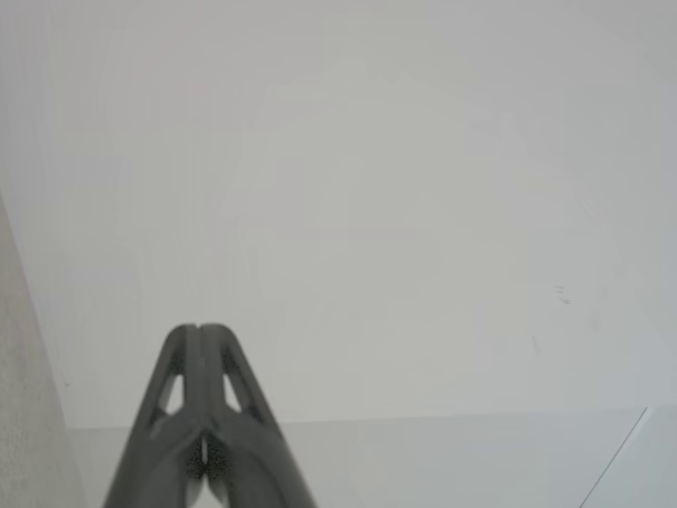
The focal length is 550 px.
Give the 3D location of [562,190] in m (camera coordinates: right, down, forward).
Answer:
(0.199, -0.058, 0.563)

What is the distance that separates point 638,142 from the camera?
0.549 metres

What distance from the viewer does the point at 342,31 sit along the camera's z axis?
465mm

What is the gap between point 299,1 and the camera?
44.8 cm

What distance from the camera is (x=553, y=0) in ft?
1.549

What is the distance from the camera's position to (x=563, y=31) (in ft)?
1.593

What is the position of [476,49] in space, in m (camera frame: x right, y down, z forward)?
(0.109, -0.167, 0.485)

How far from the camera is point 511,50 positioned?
1.600 feet

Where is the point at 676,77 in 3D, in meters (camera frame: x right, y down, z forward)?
(0.276, -0.147, 0.525)

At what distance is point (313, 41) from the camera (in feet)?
1.525

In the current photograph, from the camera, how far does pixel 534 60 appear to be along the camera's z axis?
19.48 inches

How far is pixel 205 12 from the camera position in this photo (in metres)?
0.434
